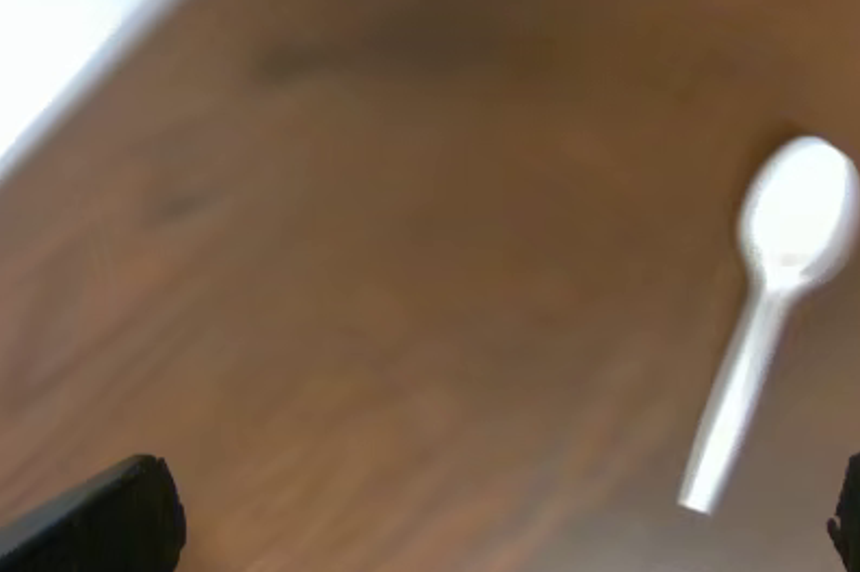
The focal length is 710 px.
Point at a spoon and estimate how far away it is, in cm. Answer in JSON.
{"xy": [798, 222], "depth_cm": 31.3}
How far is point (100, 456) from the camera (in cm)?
37.0
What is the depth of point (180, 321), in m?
0.370
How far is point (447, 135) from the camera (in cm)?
35.4
